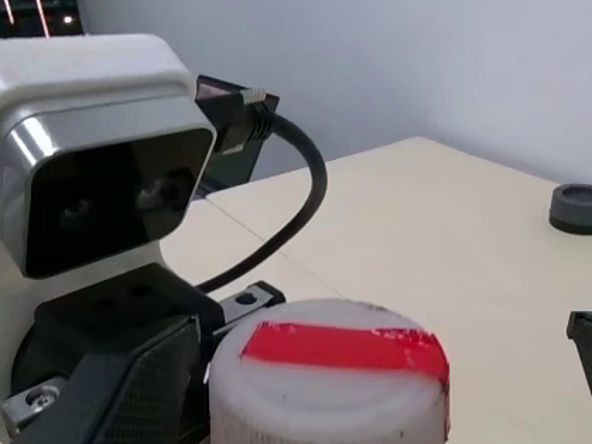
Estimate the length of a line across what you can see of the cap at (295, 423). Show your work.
True span ≈ 3.9 cm
Edges: (211, 423), (447, 423)
Span in pixels = 447 − 211 = 236 px
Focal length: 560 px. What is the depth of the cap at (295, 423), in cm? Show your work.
Depth = focal length × true span ÷ span in pixels = 560 × 3.9 ÷ 236 = 9.3 cm
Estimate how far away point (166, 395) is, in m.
0.081
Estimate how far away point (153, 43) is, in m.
0.121
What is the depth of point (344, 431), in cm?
8.2
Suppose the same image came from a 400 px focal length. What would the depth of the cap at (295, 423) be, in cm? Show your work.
Depth = focal length × true span ÷ span in pixels = 400 × 3.9 ÷ 236 = 6.6 cm
